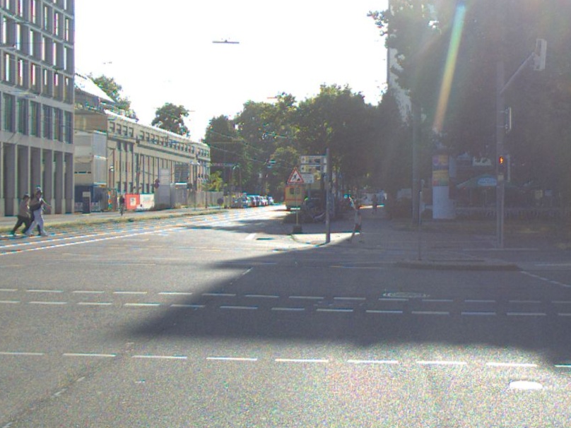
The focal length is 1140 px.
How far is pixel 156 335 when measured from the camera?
43.6 feet

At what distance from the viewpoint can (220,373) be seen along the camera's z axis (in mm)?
10537

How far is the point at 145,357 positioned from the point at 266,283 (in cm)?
910

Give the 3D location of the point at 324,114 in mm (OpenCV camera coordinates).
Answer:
(2667, -6428, 77143)

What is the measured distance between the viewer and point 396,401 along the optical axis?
894cm

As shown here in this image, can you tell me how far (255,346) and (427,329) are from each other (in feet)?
8.67

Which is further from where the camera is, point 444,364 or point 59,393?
point 444,364

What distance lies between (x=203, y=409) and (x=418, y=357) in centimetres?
347

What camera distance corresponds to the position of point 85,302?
55.5 ft

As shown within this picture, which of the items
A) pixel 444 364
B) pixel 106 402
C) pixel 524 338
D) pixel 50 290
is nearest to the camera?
pixel 106 402

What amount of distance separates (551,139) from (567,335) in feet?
113

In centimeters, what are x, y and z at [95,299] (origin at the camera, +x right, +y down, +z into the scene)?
(-281, 121, 1743)

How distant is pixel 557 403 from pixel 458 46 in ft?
139

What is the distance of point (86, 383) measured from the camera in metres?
9.79

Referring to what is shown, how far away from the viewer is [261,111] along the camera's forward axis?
260ft

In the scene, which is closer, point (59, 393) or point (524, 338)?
point (59, 393)

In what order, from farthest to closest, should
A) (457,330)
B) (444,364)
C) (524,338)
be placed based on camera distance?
(457,330) > (524,338) > (444,364)

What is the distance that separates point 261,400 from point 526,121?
3876 centimetres

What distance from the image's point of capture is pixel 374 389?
31.4 feet

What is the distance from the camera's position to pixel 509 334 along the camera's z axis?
13641mm

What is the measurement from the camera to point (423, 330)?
13876mm

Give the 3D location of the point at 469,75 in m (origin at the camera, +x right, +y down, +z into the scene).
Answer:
(7.39, -5.30, 45.38)

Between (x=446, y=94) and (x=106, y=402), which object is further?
(x=446, y=94)
